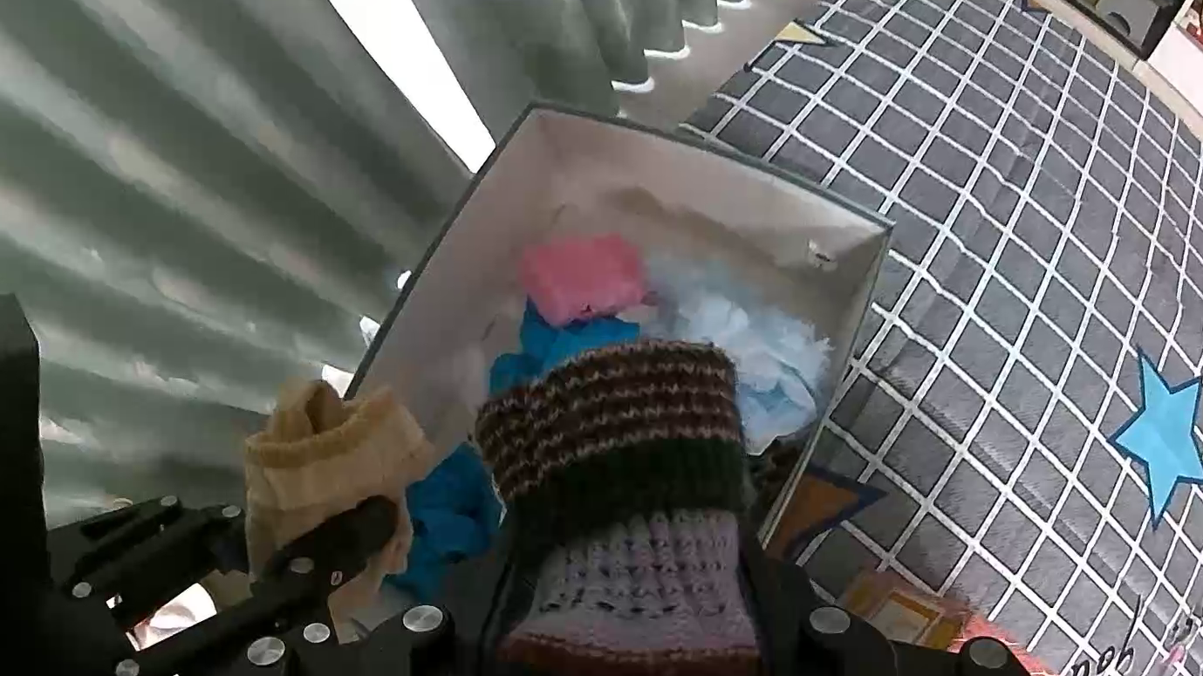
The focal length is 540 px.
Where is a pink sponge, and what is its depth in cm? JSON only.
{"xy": [589, 276], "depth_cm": 28.8}
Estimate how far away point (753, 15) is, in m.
1.04
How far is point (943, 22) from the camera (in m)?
0.34
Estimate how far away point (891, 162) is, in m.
0.33
